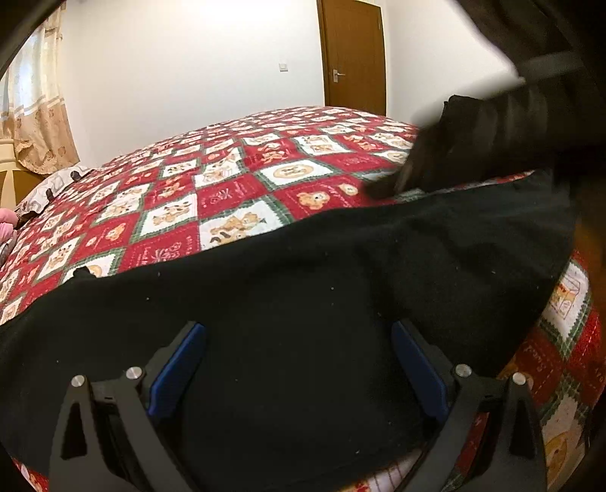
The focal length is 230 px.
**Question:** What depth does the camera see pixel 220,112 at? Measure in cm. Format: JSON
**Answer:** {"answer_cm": 174.8}

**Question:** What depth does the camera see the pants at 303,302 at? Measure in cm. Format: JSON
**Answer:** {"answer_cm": 11.9}

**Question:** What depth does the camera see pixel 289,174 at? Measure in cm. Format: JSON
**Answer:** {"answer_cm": 28.5}

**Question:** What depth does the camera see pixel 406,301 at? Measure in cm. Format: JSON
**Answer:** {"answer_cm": 11.5}

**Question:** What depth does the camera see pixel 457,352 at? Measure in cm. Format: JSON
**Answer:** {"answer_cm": 9.1}

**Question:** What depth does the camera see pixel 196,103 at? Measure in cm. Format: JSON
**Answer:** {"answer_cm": 159.4}

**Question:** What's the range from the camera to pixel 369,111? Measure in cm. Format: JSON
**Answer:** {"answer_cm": 228.5}

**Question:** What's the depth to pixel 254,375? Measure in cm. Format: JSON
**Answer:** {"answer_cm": 9.3}

